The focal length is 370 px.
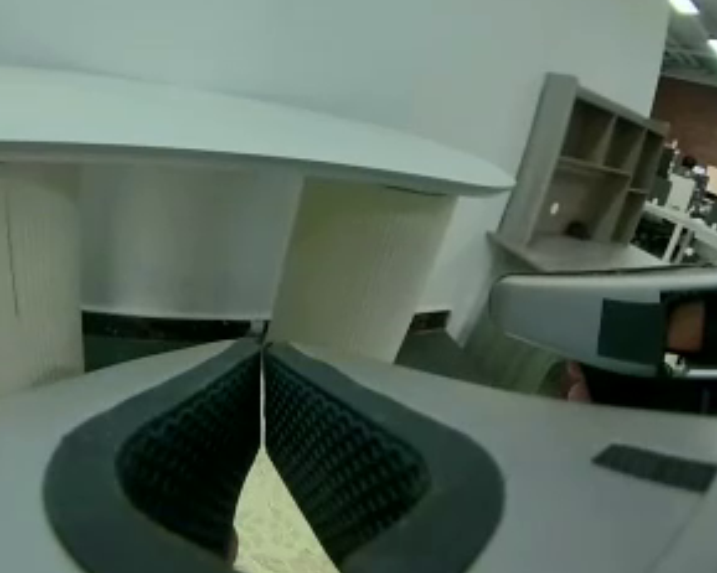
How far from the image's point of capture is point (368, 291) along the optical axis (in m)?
0.652

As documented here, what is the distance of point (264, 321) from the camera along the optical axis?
3.823 ft

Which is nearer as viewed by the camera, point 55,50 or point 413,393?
point 413,393

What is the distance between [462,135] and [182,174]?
2.732 ft

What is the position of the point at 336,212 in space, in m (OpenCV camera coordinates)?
(-0.033, -0.117, 0.594)

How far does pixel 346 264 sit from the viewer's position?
62.8 cm

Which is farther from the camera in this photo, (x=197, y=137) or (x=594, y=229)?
(x=594, y=229)

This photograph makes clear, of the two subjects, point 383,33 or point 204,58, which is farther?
point 383,33

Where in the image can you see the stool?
(284, 554)

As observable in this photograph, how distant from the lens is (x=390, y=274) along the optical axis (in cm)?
63.9

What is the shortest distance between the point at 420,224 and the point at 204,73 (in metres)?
0.569

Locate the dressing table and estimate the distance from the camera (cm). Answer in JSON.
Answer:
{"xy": [107, 127], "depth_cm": 28.8}

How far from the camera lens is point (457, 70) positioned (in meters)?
0.962

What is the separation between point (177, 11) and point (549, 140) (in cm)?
121.3

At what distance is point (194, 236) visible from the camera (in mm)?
900

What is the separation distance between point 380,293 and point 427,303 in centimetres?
82.6

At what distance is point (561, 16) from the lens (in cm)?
103.3

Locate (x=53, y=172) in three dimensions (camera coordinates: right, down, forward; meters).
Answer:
(-0.365, -0.116, 0.338)

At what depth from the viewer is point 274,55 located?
72.0 cm
